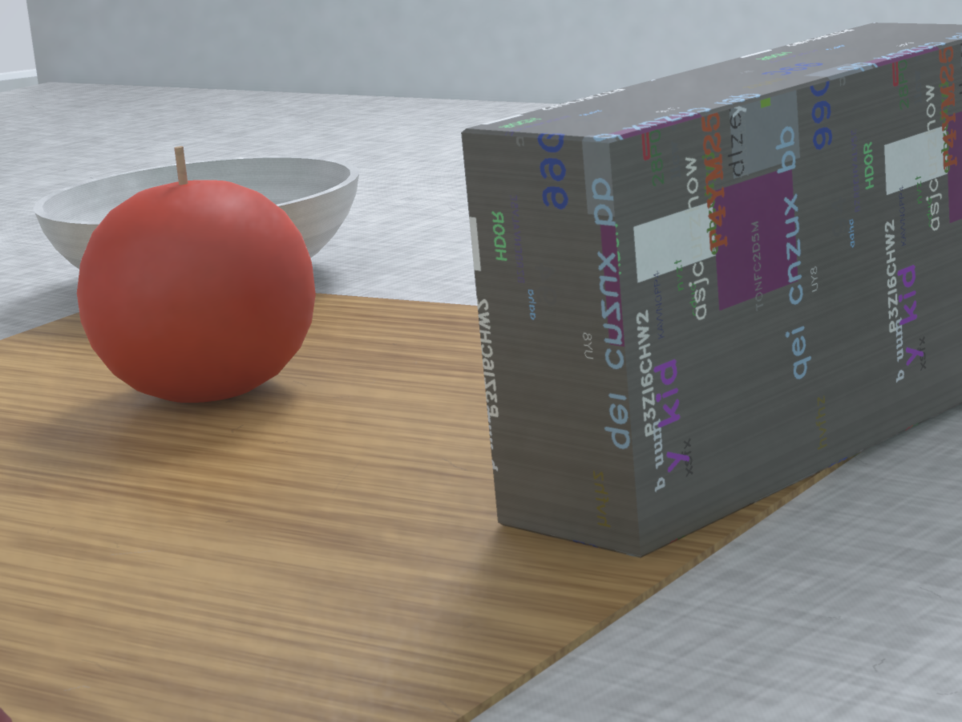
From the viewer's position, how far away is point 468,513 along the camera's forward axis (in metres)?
0.511

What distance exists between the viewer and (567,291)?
1.534 ft

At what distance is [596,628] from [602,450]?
0.151 feet

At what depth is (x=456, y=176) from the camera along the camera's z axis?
92.5 cm

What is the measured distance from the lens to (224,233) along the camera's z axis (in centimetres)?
59.3

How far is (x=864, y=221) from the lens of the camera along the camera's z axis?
516 mm

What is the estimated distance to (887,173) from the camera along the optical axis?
520 millimetres

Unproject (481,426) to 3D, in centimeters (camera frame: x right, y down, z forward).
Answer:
(0.0, 1.7, 57.5)

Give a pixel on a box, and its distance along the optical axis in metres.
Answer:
(717, 281), 0.480 metres

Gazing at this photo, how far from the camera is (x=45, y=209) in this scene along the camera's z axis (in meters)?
0.756

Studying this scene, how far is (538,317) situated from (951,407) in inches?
5.16

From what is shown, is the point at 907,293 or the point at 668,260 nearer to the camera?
the point at 668,260

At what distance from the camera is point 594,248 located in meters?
0.459

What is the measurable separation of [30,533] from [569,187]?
15.9cm

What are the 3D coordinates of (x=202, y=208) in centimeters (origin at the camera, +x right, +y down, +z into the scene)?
(-7.4, -4.1, 59.7)

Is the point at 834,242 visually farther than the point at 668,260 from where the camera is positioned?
Yes

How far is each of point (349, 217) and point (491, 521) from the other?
373 millimetres

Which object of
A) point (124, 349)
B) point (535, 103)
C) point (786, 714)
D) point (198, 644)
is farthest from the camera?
point (535, 103)
